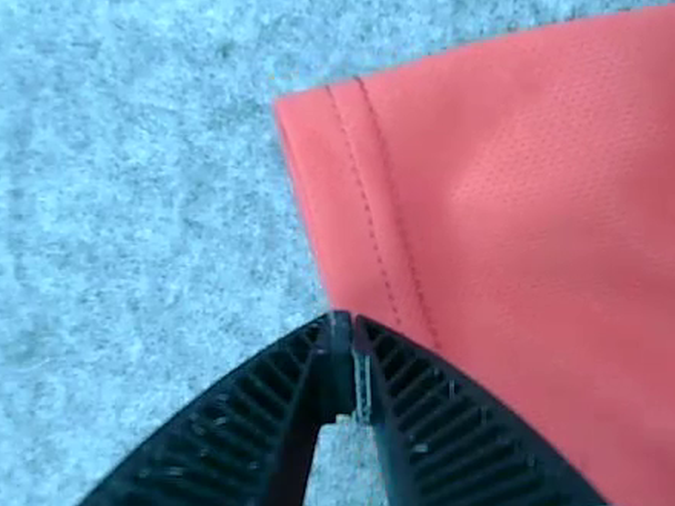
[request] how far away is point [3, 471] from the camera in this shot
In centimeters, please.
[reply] That's 15.5 cm.
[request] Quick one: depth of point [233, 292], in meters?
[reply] About 0.152 m.
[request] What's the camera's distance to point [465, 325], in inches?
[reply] Roughly 5.6 in from the viewpoint.
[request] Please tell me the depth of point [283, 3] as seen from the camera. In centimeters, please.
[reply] Maybe 15.3 cm.
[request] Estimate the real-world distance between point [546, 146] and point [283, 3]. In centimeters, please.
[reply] I get 6.6 cm.
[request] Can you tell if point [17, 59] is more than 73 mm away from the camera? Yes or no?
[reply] Yes.
